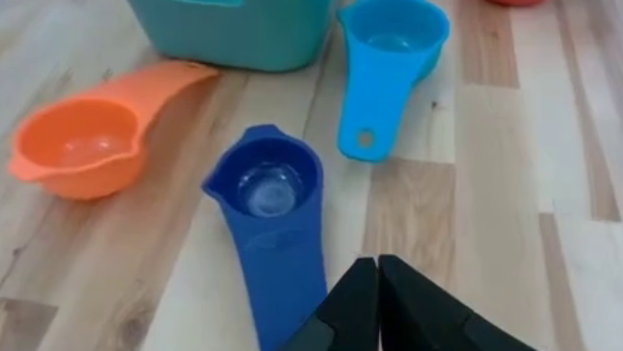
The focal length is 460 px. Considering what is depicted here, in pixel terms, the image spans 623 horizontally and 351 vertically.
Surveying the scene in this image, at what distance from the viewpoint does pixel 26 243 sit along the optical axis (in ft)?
0.765

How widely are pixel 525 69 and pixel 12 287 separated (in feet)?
1.072

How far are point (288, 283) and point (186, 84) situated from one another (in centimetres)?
14.6

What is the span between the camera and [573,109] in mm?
287

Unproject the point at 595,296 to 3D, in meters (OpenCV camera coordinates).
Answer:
(0.133, 0.056, 0.207)

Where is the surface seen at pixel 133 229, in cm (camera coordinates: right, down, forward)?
(-9.0, 2.7, 23.7)

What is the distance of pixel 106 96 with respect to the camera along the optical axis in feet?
0.843

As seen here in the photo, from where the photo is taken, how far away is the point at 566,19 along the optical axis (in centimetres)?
35.0

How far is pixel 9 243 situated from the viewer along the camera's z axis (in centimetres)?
23.4

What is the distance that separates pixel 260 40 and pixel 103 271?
0.515 feet

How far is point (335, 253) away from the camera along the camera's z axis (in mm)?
225

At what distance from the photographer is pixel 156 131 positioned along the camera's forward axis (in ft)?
0.920

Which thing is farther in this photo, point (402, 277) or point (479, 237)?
point (479, 237)

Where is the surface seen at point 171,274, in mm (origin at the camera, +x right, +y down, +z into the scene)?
(-66, 47, 220)

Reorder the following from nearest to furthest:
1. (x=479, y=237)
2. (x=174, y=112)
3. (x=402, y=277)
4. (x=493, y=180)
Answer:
(x=402, y=277) < (x=479, y=237) < (x=493, y=180) < (x=174, y=112)

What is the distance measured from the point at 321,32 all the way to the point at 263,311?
18.4 centimetres

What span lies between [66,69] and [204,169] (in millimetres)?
139

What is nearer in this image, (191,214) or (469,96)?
(191,214)

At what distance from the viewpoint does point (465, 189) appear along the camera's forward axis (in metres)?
0.248

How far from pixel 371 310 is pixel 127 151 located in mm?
212

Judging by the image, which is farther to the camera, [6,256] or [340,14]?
[340,14]

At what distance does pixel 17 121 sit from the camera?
289 millimetres

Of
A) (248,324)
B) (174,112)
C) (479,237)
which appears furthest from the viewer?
(174,112)
